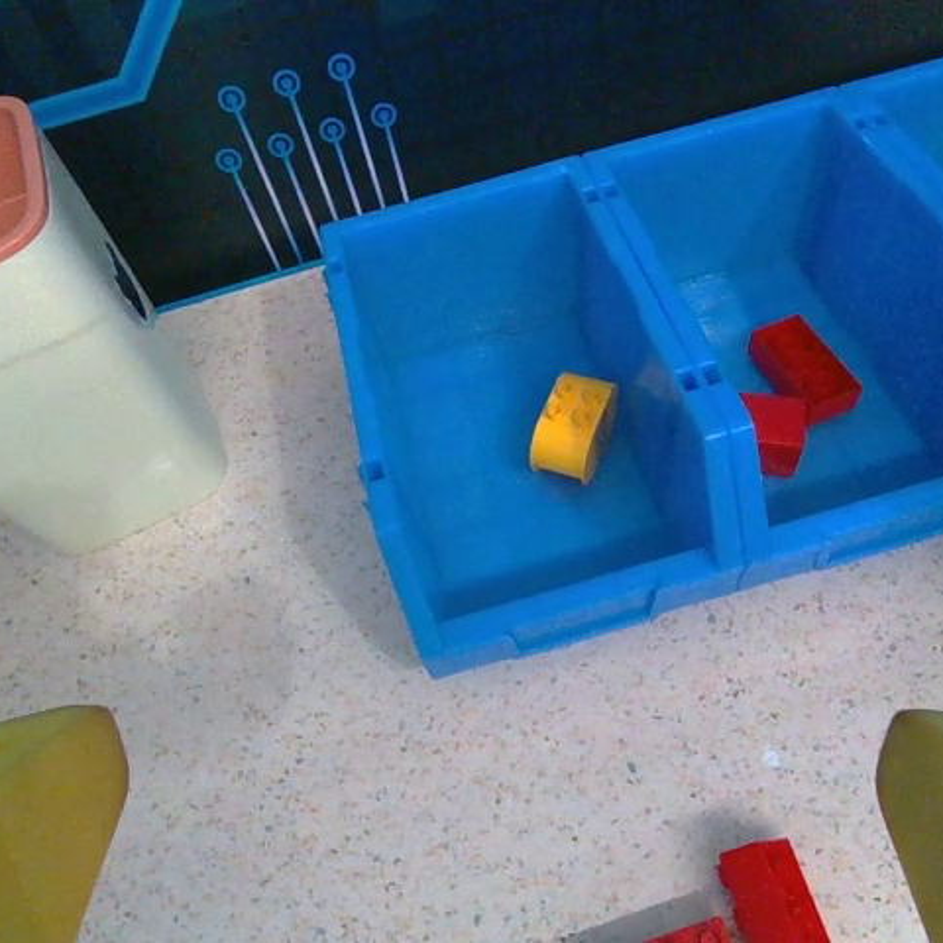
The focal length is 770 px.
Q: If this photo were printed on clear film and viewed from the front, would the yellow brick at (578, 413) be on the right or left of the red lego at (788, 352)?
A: left
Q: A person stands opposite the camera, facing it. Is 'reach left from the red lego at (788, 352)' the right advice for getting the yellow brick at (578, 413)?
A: no
